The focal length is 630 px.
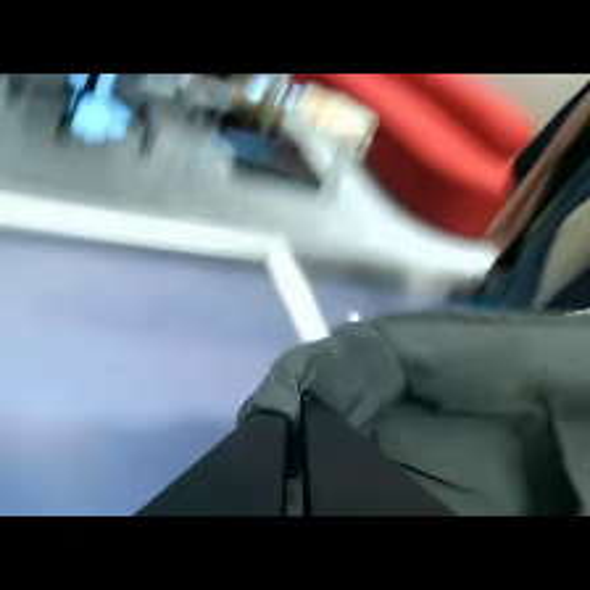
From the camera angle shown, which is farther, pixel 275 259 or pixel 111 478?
pixel 275 259

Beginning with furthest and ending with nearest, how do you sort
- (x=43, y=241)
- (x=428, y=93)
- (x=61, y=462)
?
(x=428, y=93) → (x=43, y=241) → (x=61, y=462)

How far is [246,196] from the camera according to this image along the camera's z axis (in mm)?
1240

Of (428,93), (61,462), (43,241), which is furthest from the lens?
(428,93)

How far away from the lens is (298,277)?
1068 millimetres

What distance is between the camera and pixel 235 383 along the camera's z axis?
0.82m

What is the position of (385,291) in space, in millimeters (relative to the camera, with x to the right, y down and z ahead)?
(199, -26, 1136)

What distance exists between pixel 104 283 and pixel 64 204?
0.19 meters

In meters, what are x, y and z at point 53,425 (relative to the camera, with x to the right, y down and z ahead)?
(-0.238, 0.130, 0.682)

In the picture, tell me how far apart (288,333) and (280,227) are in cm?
31.0

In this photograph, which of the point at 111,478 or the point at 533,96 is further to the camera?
the point at 533,96

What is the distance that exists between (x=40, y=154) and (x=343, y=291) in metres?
0.57

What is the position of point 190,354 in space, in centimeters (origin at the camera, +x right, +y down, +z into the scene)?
(-11.1, 6.5, 83.4)

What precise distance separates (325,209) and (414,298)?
286 mm

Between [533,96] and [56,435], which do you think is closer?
[56,435]

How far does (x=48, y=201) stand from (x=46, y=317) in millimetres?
266

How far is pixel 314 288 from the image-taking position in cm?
106.3

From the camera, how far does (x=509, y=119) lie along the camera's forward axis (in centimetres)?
172.3

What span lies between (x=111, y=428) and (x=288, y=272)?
0.46 m

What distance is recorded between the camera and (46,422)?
681mm

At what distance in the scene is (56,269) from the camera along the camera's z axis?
87.2 cm

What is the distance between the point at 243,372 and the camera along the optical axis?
0.84 metres

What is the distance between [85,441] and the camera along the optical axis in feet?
2.23
